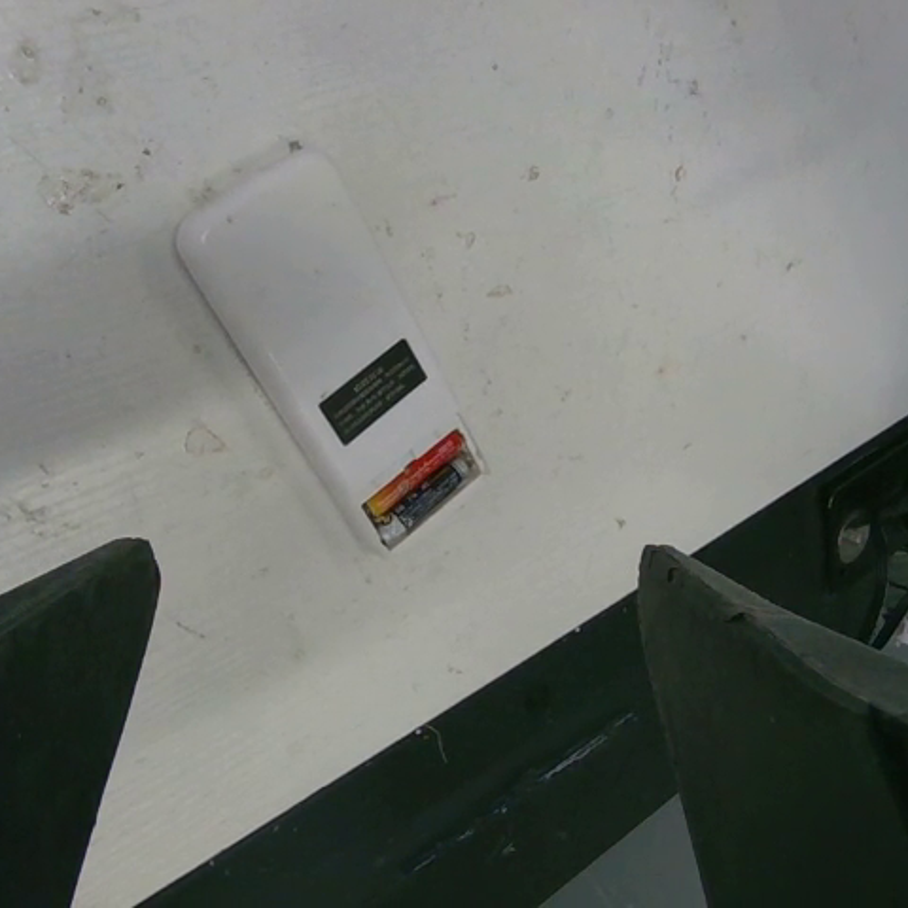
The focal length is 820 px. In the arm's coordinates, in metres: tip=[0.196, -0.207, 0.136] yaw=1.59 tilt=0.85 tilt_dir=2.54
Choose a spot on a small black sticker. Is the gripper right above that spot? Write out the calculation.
Small black sticker: at (369, 396)
Spot straight below the gripper: (183, 438)
Offset right in the image ≈ 0.056 m
Offset up in the image ≈ 0.011 m
Image right, in the arm's axes = (cos(yaw), sin(yaw)) = (cos(1.59), sin(1.59)) = (-0.019, 1.000)
Image up, in the arm's axes = (-sin(yaw), cos(yaw)) = (-1.000, -0.019)
Move = offset right × image right + offset up × image up = 0.056 × (-0.019, 1.000) + 0.011 × (-1.000, -0.019) = (-0.012, 0.056) m
Goal = tip + move = (0.196, -0.207) + (-0.012, 0.056) = (0.184, -0.151) m
Length of the move = √((-0.012)² + 0.056²) = 0.057 m
Lined up (within 0.02 m)? 0.057 ≥ 0.02, so no
